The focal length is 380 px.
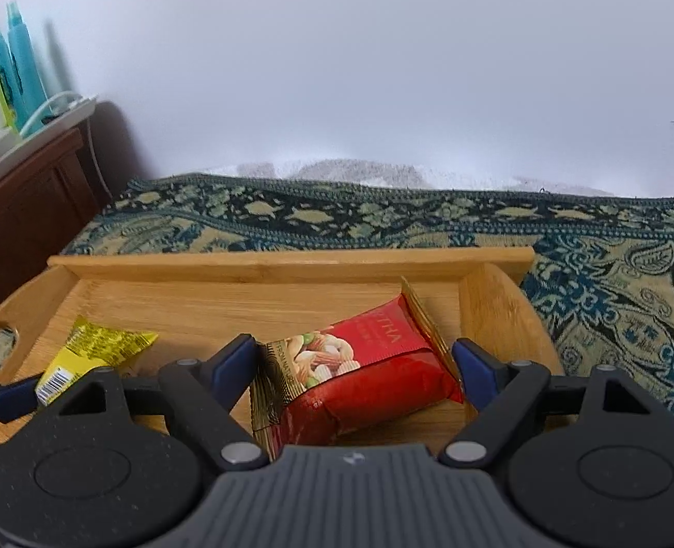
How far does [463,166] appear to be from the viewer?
362 millimetres

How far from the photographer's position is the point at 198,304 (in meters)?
0.227

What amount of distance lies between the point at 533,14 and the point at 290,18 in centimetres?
22.6

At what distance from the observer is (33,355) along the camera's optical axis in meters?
0.214

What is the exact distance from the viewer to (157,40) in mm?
352

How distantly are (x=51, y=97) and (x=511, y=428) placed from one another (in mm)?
652

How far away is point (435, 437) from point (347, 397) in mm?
49

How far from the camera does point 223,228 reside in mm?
307

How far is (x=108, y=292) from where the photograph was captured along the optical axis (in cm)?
25.2

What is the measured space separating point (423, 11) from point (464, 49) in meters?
0.051

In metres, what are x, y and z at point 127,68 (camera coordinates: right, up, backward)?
(-0.269, 0.253, -0.384)

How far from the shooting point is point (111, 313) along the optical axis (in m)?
0.234

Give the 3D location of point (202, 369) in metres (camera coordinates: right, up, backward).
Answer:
(-0.037, -0.027, -0.100)

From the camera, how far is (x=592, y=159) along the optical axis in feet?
1.019

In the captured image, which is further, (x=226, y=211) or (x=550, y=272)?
(x=226, y=211)

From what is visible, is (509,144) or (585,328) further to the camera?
(509,144)

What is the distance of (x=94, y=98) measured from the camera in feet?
1.302

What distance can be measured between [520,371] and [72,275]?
325 mm

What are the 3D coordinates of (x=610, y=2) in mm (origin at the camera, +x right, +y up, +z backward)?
(237, 232, -207)

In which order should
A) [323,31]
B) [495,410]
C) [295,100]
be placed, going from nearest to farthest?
[495,410] → [323,31] → [295,100]

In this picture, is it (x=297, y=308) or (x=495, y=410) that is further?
(x=297, y=308)

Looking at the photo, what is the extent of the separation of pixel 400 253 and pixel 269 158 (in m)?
0.268

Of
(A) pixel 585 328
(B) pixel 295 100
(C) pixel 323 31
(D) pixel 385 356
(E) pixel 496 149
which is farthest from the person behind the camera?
(B) pixel 295 100
